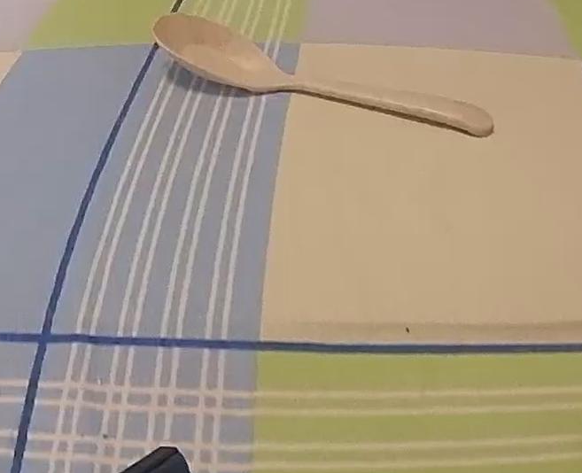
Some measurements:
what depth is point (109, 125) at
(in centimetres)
26.9 centimetres
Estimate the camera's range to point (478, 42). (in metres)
0.312 metres
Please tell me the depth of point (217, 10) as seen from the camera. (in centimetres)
33.2 centimetres
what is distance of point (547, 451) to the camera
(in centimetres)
17.0 centimetres
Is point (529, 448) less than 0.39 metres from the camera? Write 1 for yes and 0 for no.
1
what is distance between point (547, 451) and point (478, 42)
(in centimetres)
21.4 centimetres
